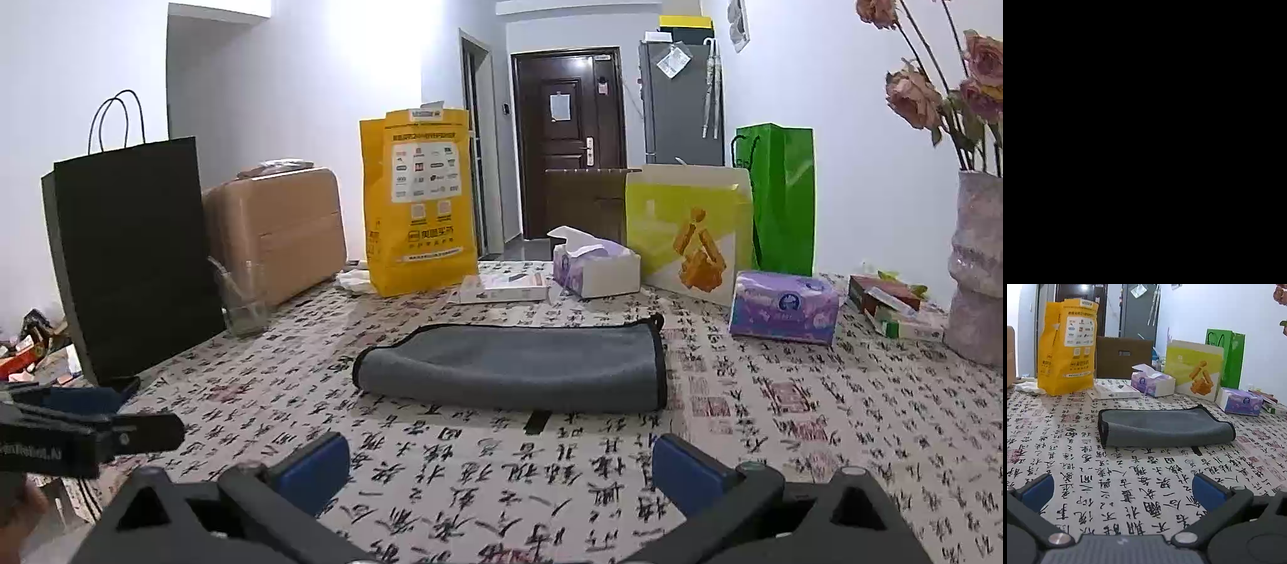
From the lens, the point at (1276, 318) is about 89.6 centimetres away.
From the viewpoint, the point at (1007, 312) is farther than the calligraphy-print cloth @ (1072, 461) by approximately 177.0 centimetres.
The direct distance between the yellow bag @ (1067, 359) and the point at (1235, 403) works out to 53.2 centimetres.
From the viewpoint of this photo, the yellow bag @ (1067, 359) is 60.0 centimetres away.
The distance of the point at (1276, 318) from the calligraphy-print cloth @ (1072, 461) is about 116.3 centimetres.
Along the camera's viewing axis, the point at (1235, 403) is 63.6 centimetres out.
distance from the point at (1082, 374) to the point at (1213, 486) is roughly 63.9 centimetres
